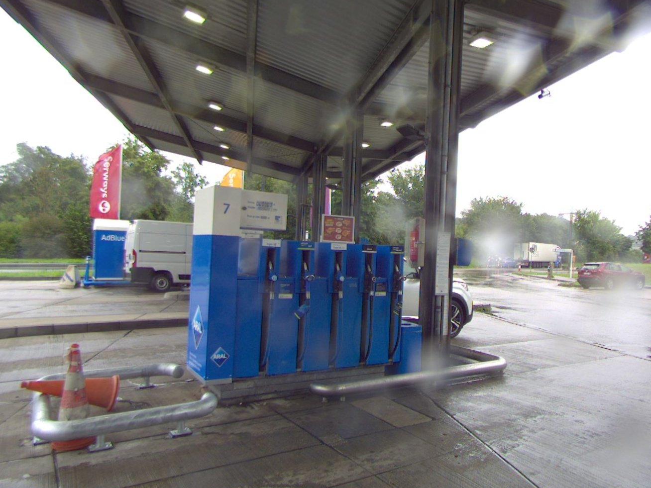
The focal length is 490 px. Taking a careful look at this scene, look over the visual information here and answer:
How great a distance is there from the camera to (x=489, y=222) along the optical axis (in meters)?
74.5

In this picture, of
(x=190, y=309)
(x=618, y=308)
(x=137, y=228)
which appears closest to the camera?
(x=190, y=309)

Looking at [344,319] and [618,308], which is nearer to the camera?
[344,319]

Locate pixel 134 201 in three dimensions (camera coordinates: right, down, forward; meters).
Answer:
(-15.80, -3.38, 41.83)

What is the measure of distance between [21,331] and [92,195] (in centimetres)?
2012

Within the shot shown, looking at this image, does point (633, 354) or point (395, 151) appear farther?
point (395, 151)

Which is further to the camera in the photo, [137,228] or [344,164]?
[137,228]

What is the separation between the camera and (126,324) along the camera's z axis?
29.8 ft

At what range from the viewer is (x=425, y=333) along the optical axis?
6.32 m

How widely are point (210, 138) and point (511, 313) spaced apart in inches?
564

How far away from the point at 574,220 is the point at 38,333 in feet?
264

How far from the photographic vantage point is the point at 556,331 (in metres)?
9.14

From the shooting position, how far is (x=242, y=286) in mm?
4808

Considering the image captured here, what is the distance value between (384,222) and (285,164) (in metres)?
36.9

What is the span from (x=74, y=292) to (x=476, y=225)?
218 ft

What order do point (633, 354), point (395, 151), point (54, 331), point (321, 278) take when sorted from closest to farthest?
point (321, 278) → point (633, 354) → point (54, 331) → point (395, 151)

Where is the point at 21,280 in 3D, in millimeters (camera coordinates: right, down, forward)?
(-11877, 1387, 19911)

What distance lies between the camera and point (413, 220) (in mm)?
6482

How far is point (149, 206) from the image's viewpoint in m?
44.6

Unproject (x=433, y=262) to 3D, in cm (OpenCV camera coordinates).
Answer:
(141, 23, 631)

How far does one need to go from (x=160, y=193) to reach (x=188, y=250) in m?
40.8

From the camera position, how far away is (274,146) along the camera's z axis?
19902 mm

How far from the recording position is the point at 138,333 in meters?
8.52
